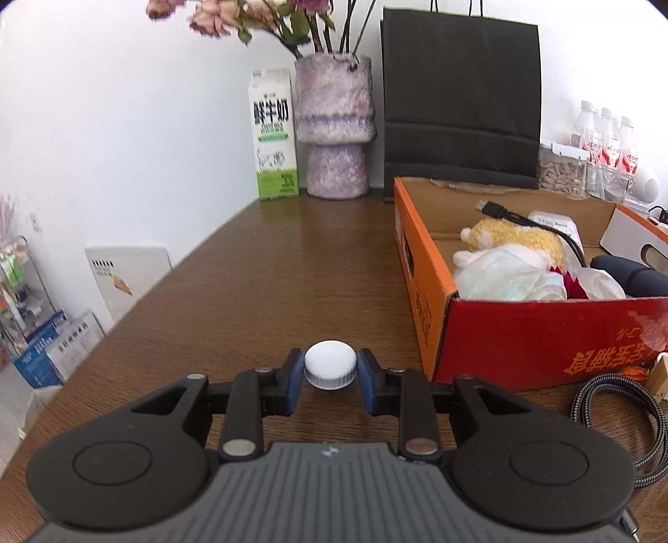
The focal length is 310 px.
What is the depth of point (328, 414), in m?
0.161
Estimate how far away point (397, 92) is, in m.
0.401
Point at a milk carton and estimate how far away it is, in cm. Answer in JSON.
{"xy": [274, 134], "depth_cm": 48.1}
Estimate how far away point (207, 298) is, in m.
0.268
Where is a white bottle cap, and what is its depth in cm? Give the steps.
Pixel: (331, 362)
Edges: (330, 340), (330, 390)
Size in the image = 390 - 340 = 50 px
Physical size ≈ 2.4 cm
Distance = focal length × physical size / size in the image = 310 × 2.4 / 50 = 14.9 cm
